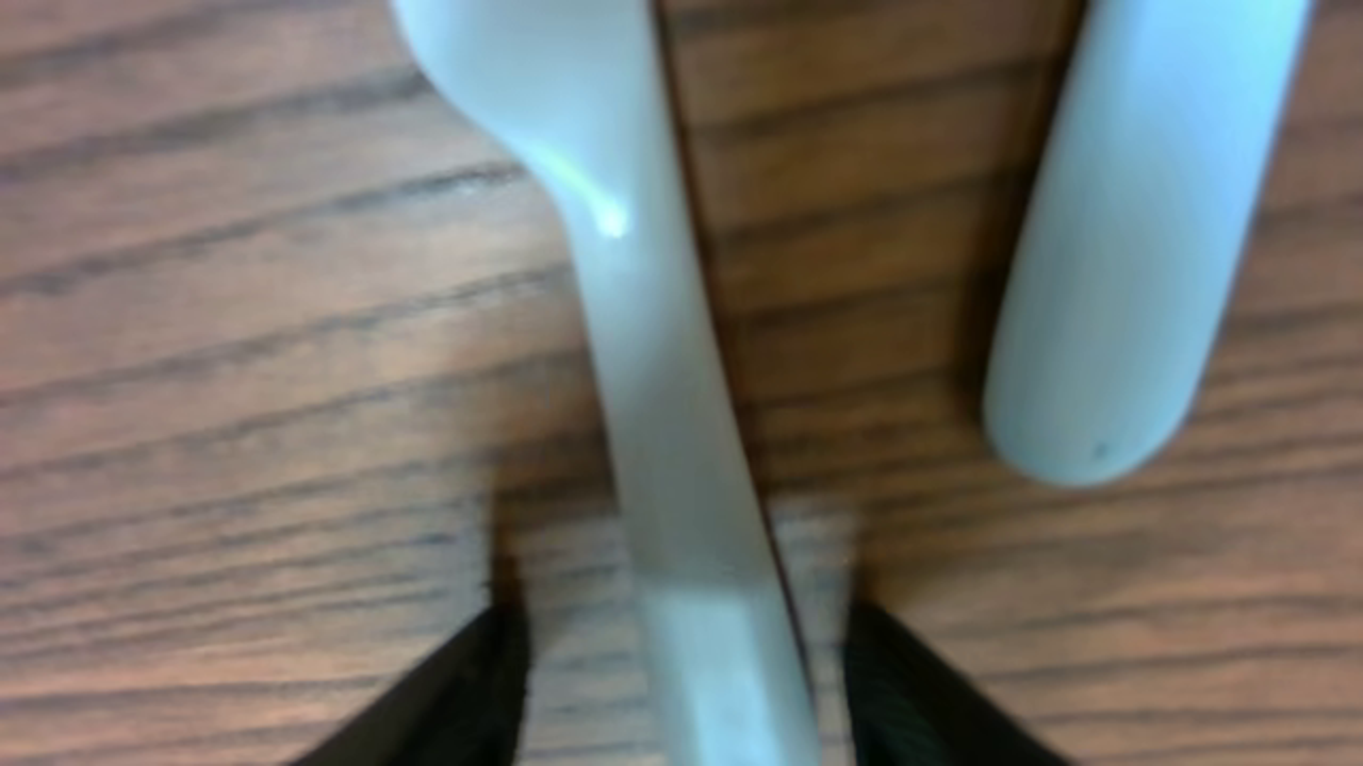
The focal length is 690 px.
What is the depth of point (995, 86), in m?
0.065
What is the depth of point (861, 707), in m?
0.085
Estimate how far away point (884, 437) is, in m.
0.082
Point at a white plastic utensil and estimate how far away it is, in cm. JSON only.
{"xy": [1176, 94], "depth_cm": 6.1}
